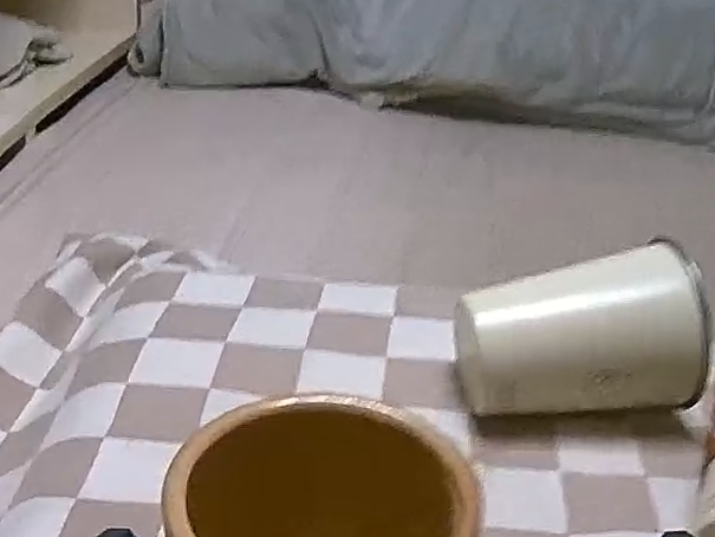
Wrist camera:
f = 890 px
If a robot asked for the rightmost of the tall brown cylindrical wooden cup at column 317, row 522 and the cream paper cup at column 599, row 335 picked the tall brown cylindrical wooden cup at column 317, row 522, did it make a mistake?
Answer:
Yes
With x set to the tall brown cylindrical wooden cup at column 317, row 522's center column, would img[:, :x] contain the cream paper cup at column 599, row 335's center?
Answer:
No
